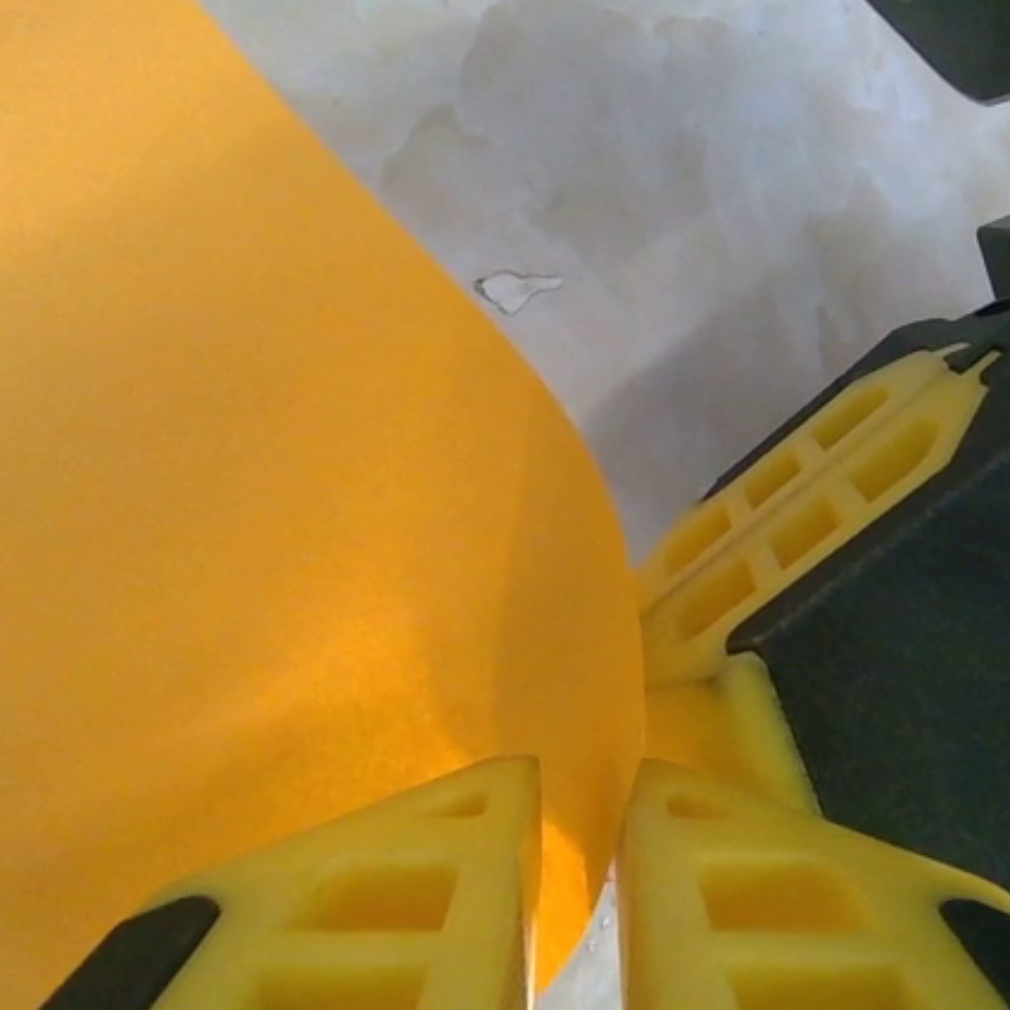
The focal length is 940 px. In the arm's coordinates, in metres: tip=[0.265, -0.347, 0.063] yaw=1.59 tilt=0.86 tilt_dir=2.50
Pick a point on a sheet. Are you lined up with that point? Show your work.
Sheet: at (136, 478)
Spot straight below the gripper: (412, 762)
Gap right in the image ≈ -0.035 m
Gap up in the image ≈ 0.036 m
Image right, in the arm's axes = (cos(yaw), sin(yaw)) = (cos(1.59), sin(1.59)) = (-0.019, 1.000)
Image up, in the arm's axes = (-sin(yaw), cos(yaw)) = (-1.000, -0.019)
Move = gap right · image right + gap up · image up = -0.035 · (-0.019, 1.000) + 0.036 · (-1.000, -0.019) = (-0.035, -0.036) m
Goal = tip + move = (0.265, -0.347) + (-0.035, -0.036) = (0.230, -0.383) m
Length of the move = √((-0.035)² + (-0.036)²) = 0.050 m
Lined up (within 0.02 m)? 0.050 ≥ 0.02, so no
